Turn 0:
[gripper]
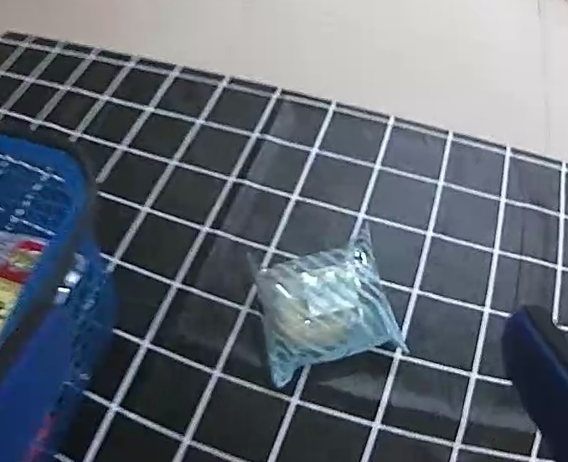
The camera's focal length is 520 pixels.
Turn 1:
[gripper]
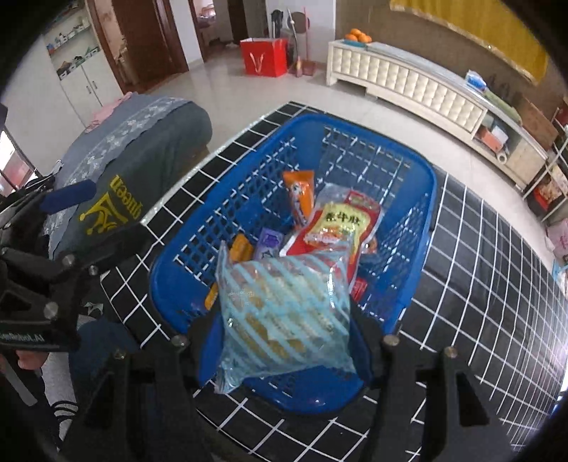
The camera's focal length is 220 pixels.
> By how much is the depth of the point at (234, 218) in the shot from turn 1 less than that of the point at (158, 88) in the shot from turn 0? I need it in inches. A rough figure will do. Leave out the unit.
9
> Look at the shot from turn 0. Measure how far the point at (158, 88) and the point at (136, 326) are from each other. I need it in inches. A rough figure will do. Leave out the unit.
9
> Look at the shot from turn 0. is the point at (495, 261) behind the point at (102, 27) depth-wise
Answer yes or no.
No.
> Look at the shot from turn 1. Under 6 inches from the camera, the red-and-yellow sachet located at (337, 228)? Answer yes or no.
No.
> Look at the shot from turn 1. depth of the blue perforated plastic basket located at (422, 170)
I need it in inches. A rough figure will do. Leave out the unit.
7
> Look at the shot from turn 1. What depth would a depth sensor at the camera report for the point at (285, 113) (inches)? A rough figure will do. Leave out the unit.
17
